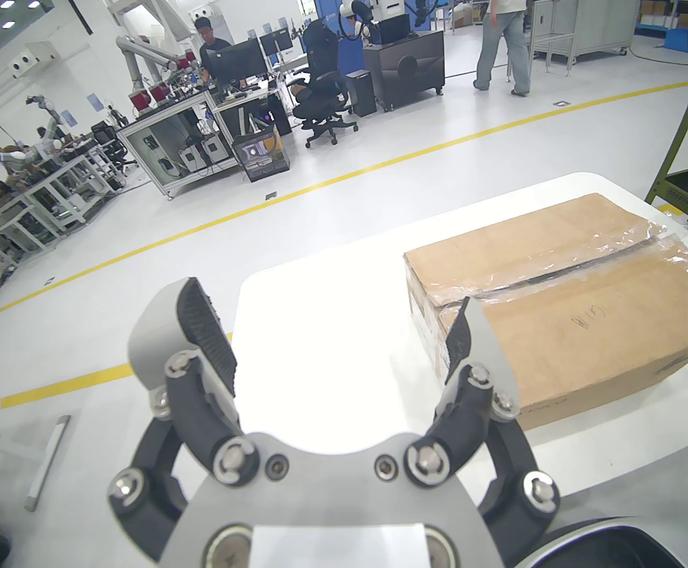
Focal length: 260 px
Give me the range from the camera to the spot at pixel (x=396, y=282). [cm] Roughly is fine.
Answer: 46 cm
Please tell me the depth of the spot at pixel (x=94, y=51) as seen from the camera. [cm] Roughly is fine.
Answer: 339 cm
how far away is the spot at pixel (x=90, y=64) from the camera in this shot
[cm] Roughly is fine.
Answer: 342 cm
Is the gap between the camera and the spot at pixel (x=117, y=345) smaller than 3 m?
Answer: yes
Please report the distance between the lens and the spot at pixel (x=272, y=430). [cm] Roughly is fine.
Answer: 35 cm
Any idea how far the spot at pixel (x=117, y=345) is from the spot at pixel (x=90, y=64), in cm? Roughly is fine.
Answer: 491 cm
